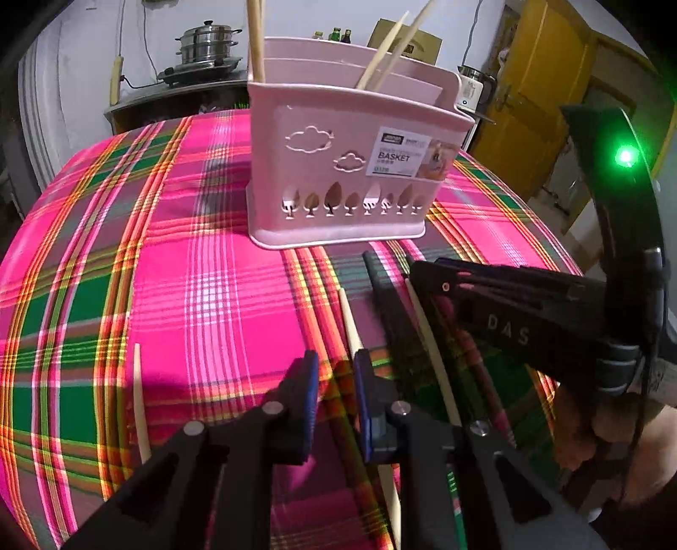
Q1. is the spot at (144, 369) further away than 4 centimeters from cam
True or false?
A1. true

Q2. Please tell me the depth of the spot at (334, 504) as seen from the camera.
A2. Looks like 9.0 centimeters.

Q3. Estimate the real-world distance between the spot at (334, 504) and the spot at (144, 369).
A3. roughly 11.8 centimeters

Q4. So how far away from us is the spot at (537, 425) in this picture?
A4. 12.1 centimeters.

